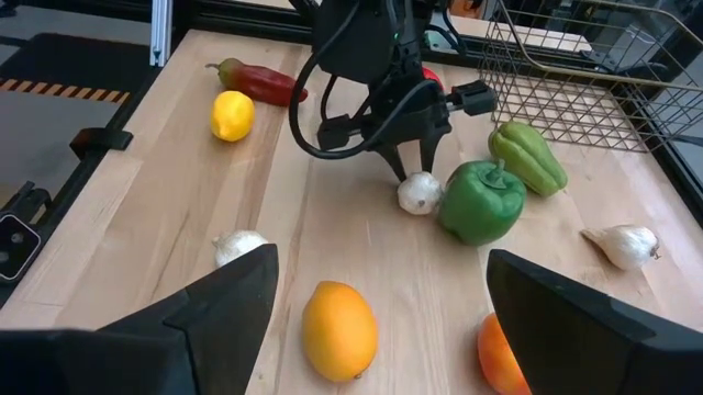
### depth of the orange-red tomato at (501, 371)
(Unit: inches)
10.5 inches

### hey which is further back, the white garlic bulb at (235, 243) or the red pepper at (265, 83)
the red pepper

### Tell me the distance from the camera to the green pepper at (484, 195). (Unit: inches)
12.8 inches

### I'd like to know the width of the green pepper at (484, 195). (Unit: inches)
2.8 inches

